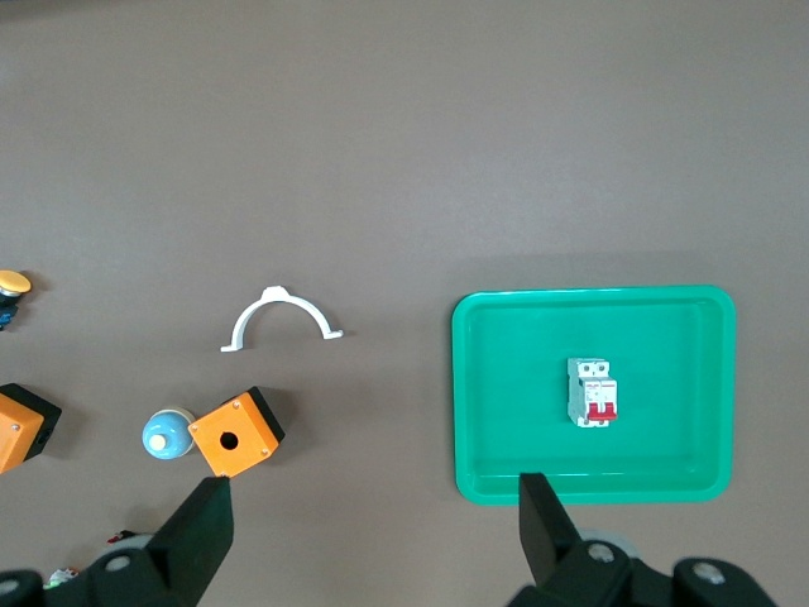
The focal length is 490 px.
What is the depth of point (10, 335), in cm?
62.9
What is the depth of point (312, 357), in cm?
61.9
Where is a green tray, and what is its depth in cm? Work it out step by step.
Pixel: (506, 417)
Endpoints: (453, 398), (734, 392)
Size in pixels = sqrt((734 - 453)**2 + (398 - 392)**2) = 281 px
Physical size ~ 33.4 cm
Depth = focal length * physical size / size in pixels = 490 * 33.4 / 281 = 58.2 cm
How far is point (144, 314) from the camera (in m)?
0.621
